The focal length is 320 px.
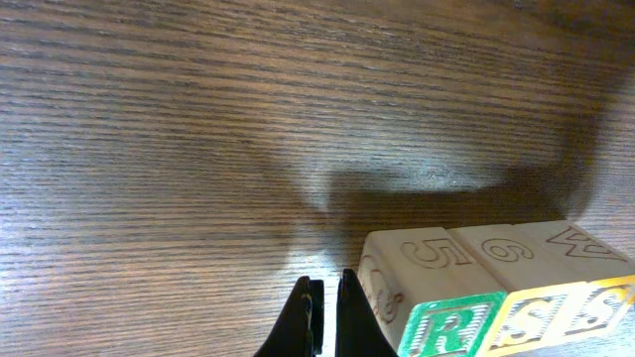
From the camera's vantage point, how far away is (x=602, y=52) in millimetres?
99

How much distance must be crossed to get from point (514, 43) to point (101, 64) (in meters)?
0.104

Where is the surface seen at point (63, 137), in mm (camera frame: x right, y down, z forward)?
(-56, -9, 70)

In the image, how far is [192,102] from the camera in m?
0.074

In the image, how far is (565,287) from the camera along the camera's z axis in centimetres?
9.5

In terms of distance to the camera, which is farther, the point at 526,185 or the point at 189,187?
the point at 526,185

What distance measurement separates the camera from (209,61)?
71 mm

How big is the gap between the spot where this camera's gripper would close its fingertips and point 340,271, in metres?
0.017

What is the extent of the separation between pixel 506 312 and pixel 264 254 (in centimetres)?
7.3

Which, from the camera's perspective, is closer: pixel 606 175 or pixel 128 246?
pixel 128 246

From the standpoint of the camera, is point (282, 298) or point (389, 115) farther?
point (282, 298)

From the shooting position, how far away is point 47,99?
6.6 centimetres

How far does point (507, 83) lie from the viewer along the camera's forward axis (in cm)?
9.5

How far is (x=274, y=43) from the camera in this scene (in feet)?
0.240

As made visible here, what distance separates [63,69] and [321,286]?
0.268 ft

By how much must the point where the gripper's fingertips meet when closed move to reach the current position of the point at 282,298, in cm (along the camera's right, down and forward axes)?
(-1.1, 0.7, 1.4)

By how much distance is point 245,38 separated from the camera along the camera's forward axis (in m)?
0.071

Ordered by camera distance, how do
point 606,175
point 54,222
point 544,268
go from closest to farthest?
point 54,222, point 544,268, point 606,175

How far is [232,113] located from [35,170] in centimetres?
4.5

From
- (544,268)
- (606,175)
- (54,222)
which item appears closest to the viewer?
(54,222)

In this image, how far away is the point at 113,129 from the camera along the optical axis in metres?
0.072

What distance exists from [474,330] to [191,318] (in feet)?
0.283

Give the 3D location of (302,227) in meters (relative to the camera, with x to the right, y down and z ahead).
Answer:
(-0.005, 0.015, 0.098)

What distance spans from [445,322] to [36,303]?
0.111 metres

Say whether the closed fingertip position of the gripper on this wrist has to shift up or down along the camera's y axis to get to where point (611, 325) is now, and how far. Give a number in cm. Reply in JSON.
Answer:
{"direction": "down", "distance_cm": 1.8}

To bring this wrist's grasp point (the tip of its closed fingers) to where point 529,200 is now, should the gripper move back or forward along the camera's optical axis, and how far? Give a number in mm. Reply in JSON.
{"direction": "forward", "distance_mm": 25}

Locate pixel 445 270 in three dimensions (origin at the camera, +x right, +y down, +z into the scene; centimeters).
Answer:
(3.7, 2.6, 9.3)
